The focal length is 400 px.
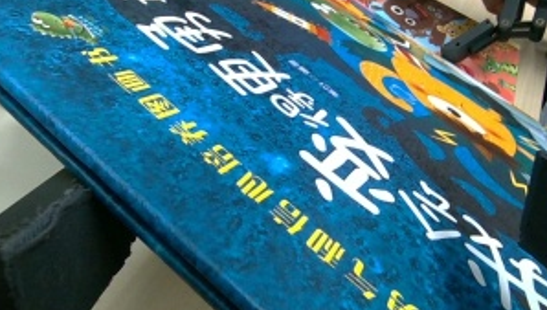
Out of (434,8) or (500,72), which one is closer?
(500,72)

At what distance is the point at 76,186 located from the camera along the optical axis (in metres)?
0.068

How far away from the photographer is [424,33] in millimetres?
324

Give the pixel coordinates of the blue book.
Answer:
(270, 143)

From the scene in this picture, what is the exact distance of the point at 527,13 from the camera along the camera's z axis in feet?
1.372

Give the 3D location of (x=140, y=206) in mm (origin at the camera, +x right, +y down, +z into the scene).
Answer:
(-21, 8, 65)

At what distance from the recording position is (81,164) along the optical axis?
0.225ft

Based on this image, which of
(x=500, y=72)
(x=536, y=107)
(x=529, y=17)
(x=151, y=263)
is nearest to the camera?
(x=151, y=263)

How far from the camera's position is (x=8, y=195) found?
0.213m

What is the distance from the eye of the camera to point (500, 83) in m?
0.311

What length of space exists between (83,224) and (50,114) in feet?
0.066

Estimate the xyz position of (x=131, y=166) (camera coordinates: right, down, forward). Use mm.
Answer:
(-24, 2, 69)

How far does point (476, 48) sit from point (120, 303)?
0.282m

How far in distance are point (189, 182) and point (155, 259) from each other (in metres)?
0.155

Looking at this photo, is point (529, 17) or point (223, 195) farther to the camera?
point (529, 17)

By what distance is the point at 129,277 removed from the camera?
204 mm

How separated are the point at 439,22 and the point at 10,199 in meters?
0.342

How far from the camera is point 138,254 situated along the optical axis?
0.212 metres
